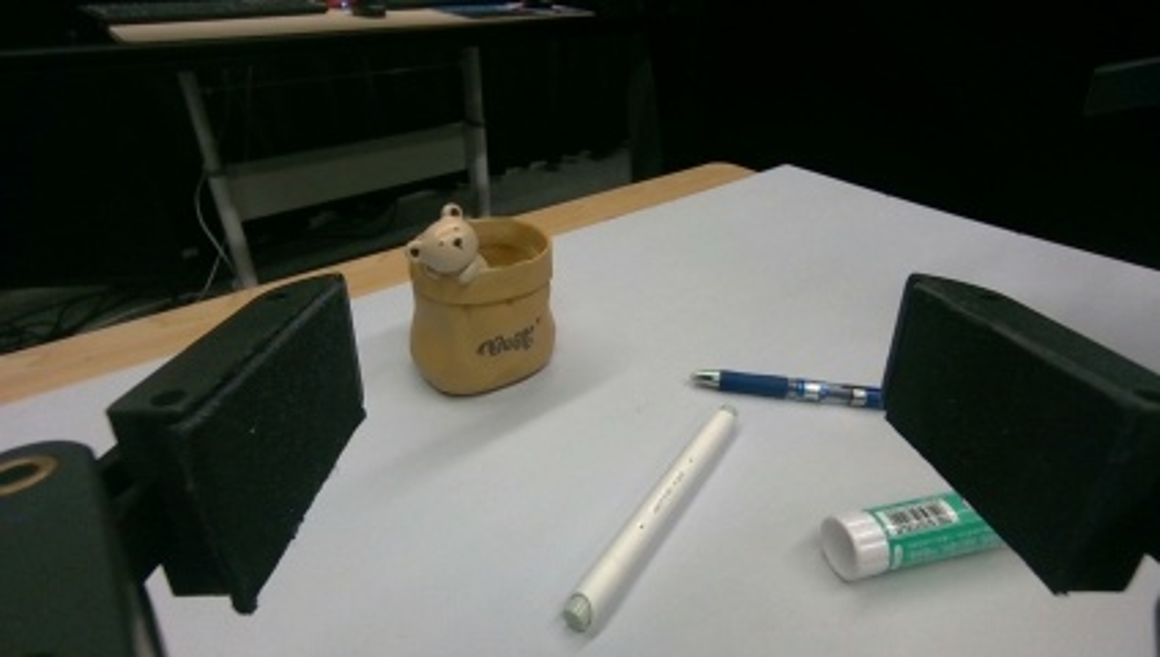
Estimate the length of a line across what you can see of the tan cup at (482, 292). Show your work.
Actual size ≈ 10.1 cm
Edges: (482, 220), (482, 390)
Size in pixels = 390 - 220 = 170 px
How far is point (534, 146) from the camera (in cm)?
251.3
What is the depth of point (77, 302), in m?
1.593
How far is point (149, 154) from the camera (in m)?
1.420
